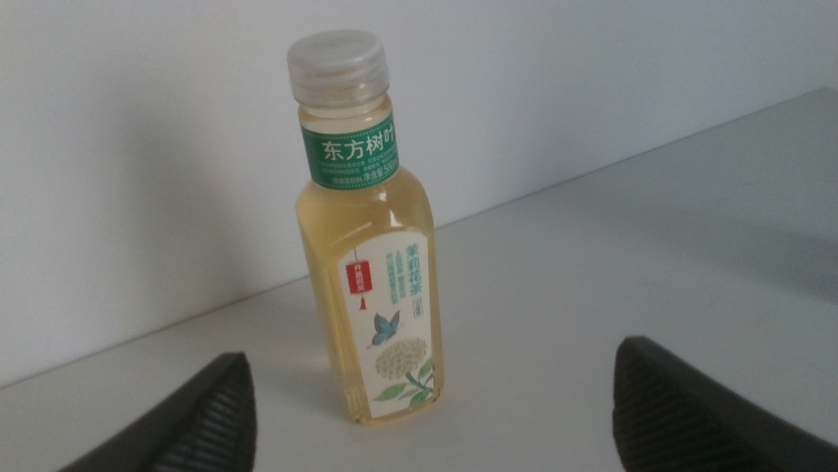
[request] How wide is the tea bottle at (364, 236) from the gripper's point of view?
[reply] Somewhere near 6.0 centimetres.
